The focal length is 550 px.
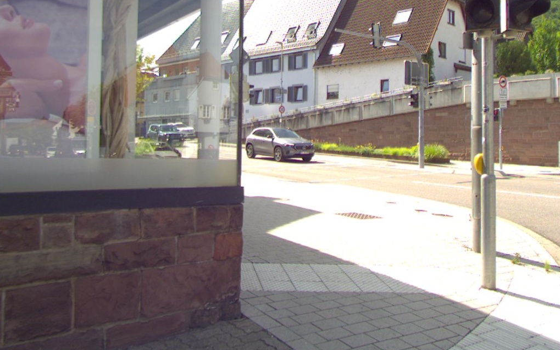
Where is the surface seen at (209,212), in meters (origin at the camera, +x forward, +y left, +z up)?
(8.93, 1.15, -0.59)

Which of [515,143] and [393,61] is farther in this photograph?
[393,61]

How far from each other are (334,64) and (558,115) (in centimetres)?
1932

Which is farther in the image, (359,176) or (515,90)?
(515,90)

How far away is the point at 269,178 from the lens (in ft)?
56.8

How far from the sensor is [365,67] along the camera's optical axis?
4336 cm

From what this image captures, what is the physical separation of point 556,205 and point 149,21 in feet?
30.7

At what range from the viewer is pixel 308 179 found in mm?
17568

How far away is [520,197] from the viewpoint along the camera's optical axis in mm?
13491

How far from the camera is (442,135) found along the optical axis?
3367 centimetres

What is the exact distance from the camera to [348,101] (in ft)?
127

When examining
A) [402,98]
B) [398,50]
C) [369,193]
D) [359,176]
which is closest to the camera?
[369,193]

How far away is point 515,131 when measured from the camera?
30.8m

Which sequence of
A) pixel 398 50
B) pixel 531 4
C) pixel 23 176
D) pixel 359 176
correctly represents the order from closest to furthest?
pixel 23 176, pixel 531 4, pixel 359 176, pixel 398 50

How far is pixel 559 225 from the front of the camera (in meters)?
9.50

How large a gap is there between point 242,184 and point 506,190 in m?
7.13

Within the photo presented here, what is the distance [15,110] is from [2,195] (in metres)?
0.50

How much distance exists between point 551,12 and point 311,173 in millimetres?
38695

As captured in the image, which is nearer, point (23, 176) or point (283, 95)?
point (23, 176)

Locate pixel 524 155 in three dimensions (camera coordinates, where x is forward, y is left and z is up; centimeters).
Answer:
(3031, -1315, 105)

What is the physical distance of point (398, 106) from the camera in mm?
35766

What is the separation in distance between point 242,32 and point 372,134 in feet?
80.9

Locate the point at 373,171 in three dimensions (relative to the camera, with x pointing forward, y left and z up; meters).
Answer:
(21.36, -3.61, 0.16)
